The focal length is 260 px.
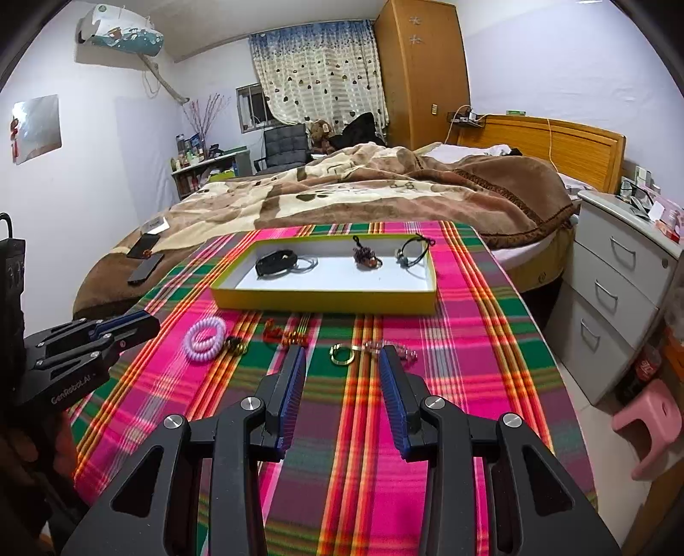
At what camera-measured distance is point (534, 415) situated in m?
0.155

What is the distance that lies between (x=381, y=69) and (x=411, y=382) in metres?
2.902

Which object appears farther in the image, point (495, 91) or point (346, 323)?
point (495, 91)

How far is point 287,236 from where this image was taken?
0.518 meters

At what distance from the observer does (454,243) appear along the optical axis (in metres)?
0.423

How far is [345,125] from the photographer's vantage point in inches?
93.72

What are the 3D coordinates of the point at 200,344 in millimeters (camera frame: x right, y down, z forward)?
(-158, 65, 263)

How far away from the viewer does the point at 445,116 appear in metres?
1.652

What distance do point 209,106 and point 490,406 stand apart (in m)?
3.203

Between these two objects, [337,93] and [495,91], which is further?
[337,93]

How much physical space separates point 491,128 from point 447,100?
0.519 m

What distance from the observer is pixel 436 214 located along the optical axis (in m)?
0.667

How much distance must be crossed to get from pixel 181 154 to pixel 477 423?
302.6cm

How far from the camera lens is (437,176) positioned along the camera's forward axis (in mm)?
1027

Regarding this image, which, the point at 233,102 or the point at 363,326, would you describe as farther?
the point at 233,102

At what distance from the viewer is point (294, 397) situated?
9.2 centimetres

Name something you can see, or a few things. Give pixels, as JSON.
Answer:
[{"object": "small dark ring", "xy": [236, 344]}, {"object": "pink coil band", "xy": [205, 338]}, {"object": "brown blanket", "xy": [364, 188]}, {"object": "beaded chain", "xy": [408, 353]}, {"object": "gold ring", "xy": [342, 355]}, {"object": "corded bracelet", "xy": [411, 252]}]

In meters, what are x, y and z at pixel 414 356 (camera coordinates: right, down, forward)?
(0.069, 0.065, 0.234)
